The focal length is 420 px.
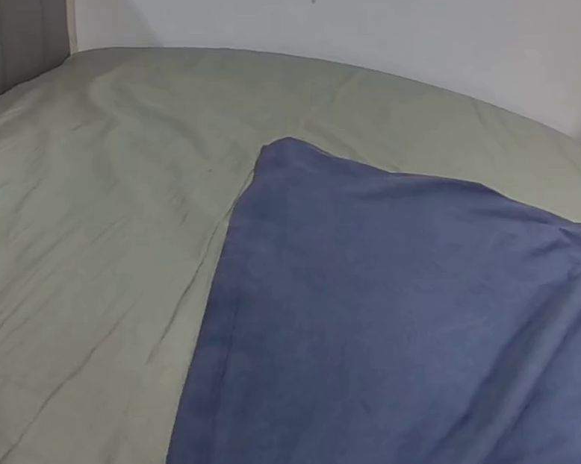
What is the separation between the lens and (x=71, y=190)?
0.36 meters

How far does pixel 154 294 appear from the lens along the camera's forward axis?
0.839 feet

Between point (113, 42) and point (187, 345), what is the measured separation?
1.10m

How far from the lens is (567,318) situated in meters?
0.30

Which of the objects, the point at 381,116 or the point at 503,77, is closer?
the point at 381,116

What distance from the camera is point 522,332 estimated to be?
279mm

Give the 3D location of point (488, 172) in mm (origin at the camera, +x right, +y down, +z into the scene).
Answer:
(266, -95, 554)

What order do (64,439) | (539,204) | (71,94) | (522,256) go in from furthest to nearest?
1. (71,94)
2. (539,204)
3. (522,256)
4. (64,439)

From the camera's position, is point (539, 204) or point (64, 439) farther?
point (539, 204)

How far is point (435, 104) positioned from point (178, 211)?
684mm

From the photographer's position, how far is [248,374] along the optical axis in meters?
0.21

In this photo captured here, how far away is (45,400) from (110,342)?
0.166ft

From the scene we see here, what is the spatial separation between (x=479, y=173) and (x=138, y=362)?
0.50 m

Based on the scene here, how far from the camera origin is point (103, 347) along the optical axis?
0.21m

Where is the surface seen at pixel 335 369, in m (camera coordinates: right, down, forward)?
(0.026, 0.075, 0.225)

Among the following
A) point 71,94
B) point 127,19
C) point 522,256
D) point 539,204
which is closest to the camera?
point 522,256

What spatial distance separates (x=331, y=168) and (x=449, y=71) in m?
0.81

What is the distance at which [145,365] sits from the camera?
208 mm

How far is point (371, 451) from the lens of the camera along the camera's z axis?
0.599 ft

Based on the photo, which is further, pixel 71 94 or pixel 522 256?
pixel 71 94

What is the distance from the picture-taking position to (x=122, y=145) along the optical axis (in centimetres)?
44.7

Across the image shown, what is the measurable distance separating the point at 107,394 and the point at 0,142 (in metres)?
0.43

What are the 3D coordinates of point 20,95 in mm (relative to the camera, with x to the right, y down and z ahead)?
(-451, -275, 640)
